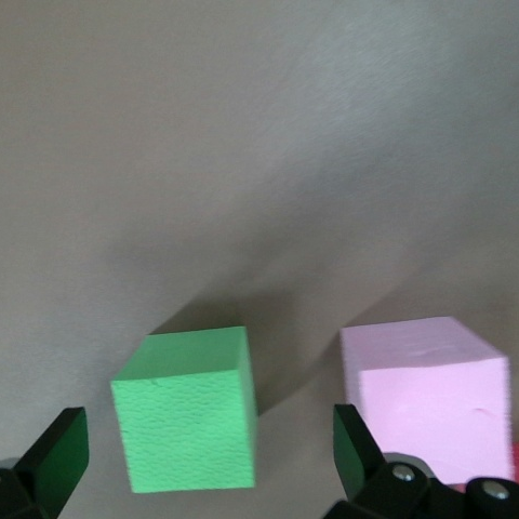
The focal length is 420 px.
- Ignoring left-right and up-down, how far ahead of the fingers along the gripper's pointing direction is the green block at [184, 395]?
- 29 millimetres or so.
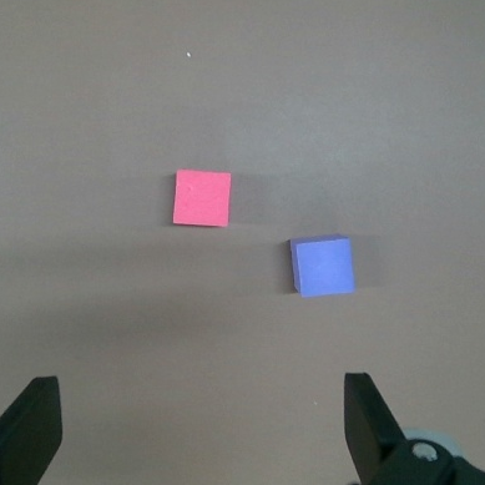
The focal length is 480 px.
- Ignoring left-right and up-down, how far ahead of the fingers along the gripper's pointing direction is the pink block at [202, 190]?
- 368 millimetres or so.
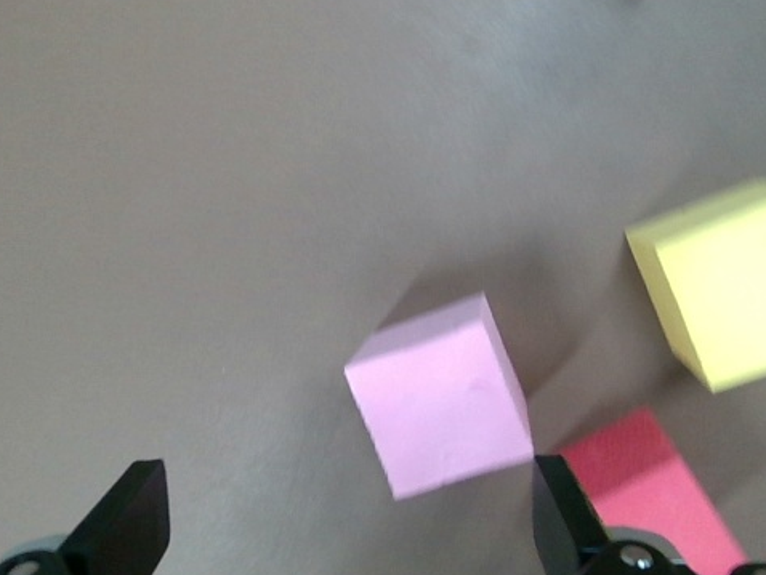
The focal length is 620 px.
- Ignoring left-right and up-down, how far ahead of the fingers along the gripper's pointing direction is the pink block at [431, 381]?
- 94 millimetres or so.
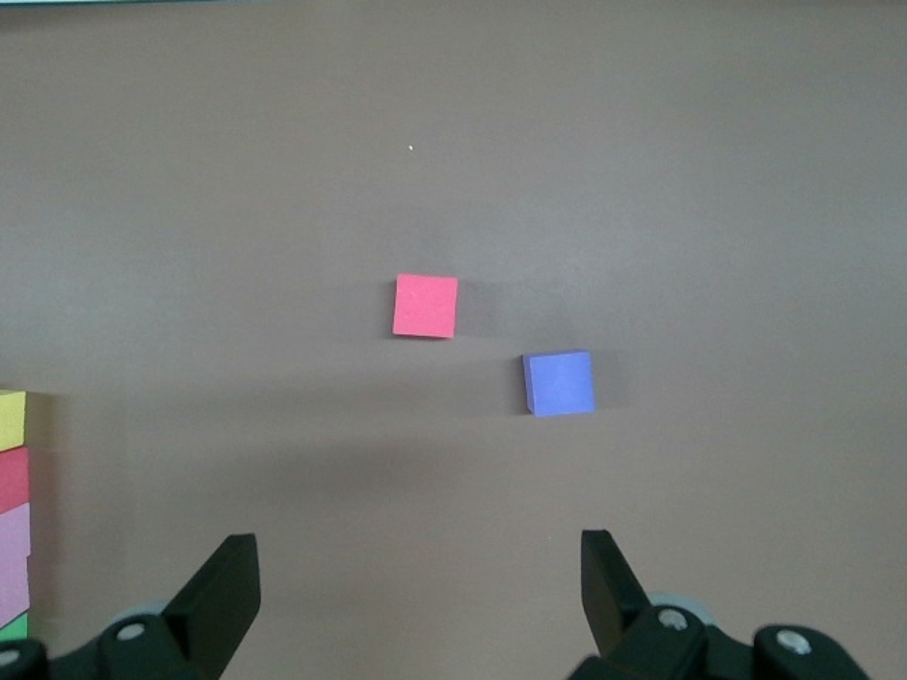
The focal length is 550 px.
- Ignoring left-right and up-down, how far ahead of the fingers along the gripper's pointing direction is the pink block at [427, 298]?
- 383 millimetres or so.
